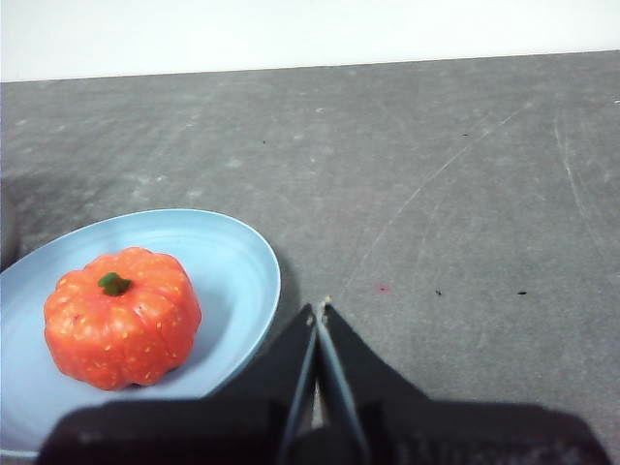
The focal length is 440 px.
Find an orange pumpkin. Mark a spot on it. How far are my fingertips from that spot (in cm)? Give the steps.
Where the fingertips would meet: pixel (317, 315), depth ≈ 13.4 cm
Orange pumpkin: pixel (123, 315), depth ≈ 22.1 cm
Ahead = object depth - fingertip depth = 22.1 - 13.4 = 8.7 cm
Right of the fingertips ≈ -9.7 cm
Down from the fingertips ≈ 1.6 cm
Straight-line distance = √(ahead² + right² + down²) = √(8.7² + (-9.7)² + 1.6²) = 13.1 cm
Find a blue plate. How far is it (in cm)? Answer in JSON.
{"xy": [229, 262], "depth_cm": 32.6}
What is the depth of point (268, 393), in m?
0.080
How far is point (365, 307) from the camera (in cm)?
28.5
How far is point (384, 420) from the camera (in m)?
0.059
